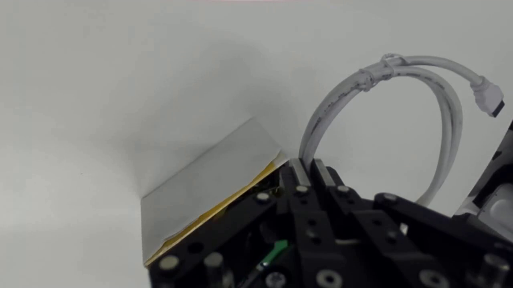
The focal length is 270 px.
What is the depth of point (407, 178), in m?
0.52
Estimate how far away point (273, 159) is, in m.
0.26
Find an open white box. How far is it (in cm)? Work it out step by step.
Pixel: (213, 169)
Opposite edges: (142, 234), (271, 136)
Apparent size = √((271 - 142)² + (234 - 136)²) = 162 px
Actual size ≈ 17.1 cm
Distance from the camera = focal length · actual size / apparent size = 270 · 17.1 / 162 = 28.5 cm
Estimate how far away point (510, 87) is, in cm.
49.7
